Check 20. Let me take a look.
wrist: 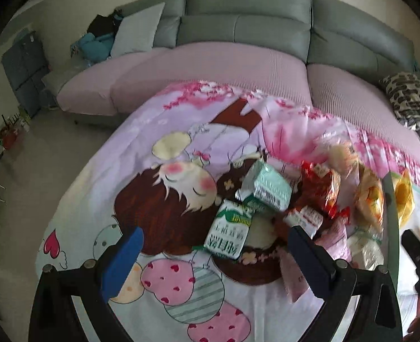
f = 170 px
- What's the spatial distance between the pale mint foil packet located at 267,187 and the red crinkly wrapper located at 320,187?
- 72mm
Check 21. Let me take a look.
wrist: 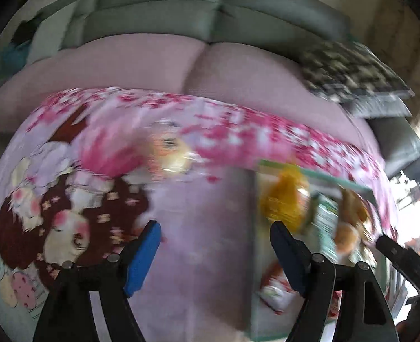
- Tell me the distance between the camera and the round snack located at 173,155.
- 202mm
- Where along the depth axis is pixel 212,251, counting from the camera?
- 185mm
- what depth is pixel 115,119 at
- 266mm
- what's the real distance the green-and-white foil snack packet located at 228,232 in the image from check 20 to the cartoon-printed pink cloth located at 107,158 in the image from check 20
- 246mm
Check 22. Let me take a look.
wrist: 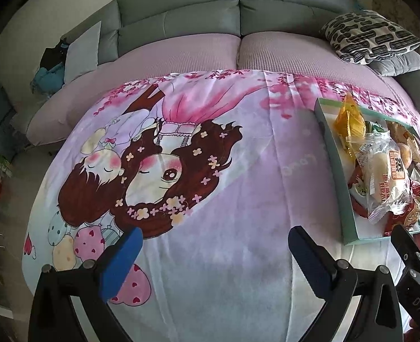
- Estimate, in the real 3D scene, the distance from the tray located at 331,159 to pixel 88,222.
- 353mm
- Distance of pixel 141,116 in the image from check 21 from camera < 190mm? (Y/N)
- N
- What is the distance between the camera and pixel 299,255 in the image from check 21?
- 71mm
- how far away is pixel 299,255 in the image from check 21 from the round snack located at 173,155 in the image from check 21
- 169mm
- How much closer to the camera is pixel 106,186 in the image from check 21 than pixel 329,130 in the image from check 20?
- 92mm
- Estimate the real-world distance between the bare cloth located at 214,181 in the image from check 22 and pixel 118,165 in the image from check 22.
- 159mm
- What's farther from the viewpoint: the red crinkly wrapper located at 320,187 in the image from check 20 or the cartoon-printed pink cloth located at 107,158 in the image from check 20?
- the cartoon-printed pink cloth
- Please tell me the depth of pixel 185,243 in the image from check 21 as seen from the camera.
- 186mm
